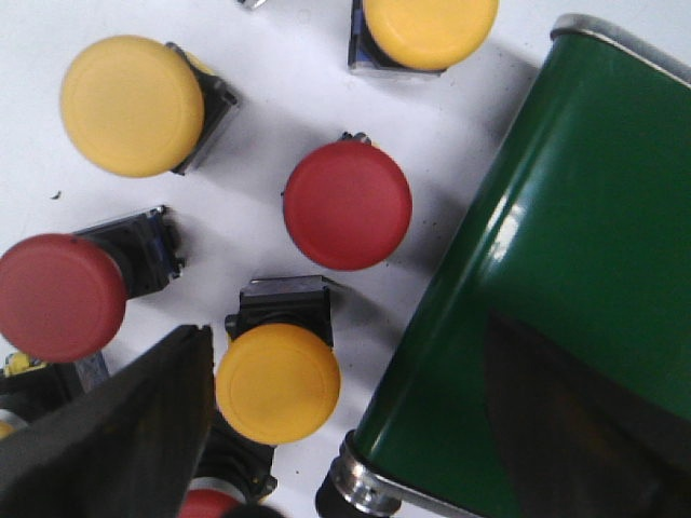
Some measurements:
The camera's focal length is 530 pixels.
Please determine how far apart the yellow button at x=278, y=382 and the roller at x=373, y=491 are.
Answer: 5.1 cm
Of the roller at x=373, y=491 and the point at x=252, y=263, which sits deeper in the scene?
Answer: the point at x=252, y=263
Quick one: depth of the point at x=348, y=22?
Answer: 21.8 cm
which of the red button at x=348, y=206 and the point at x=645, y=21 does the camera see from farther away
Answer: the point at x=645, y=21
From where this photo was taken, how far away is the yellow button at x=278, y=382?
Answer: 16.2 cm
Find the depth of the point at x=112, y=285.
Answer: 15.6 cm
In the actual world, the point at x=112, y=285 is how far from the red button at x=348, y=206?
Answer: 7.3 cm
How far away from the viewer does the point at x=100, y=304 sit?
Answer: 15.5 cm
